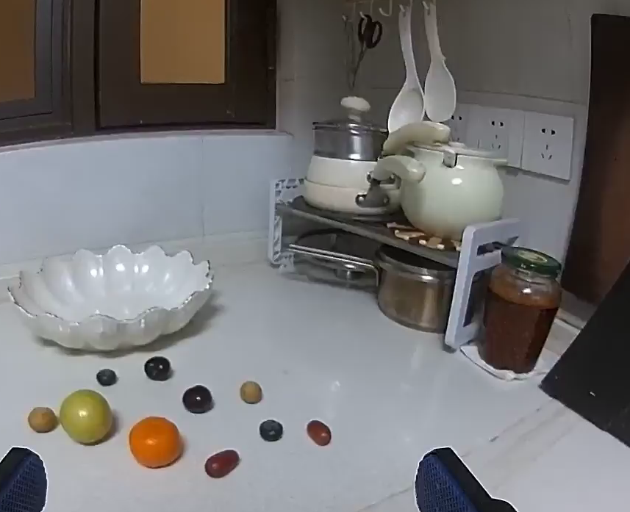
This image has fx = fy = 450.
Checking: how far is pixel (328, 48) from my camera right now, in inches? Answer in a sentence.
Measured from the camera, pixel (328, 48) is 33.2 in away.
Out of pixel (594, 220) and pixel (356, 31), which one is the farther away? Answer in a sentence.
In terms of distance to the camera, between pixel (594, 220) and pixel (356, 31) the larger belongs to pixel (356, 31).
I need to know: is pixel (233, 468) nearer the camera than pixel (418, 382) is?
yes
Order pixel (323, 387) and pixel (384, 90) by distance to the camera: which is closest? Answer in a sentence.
Of pixel (323, 387) and pixel (384, 90), the one in front from the camera's view is pixel (323, 387).
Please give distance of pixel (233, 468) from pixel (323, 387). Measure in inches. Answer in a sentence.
Pixel (233, 468) and pixel (323, 387) are 6.3 in apart.
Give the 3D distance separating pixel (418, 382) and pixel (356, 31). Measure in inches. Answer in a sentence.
Measured in 3D, the distance from pixel (418, 382) to pixel (356, 31) is 23.6 in.
